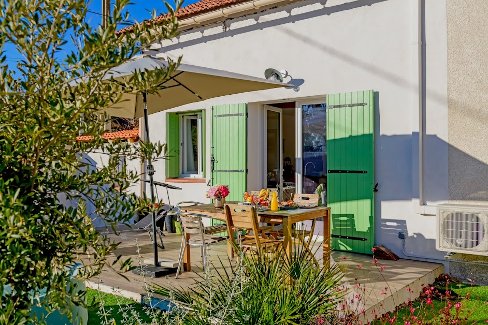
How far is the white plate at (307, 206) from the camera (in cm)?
532.4
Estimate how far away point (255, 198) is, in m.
5.29
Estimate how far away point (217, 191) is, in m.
5.40
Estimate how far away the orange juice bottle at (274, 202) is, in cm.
493.8
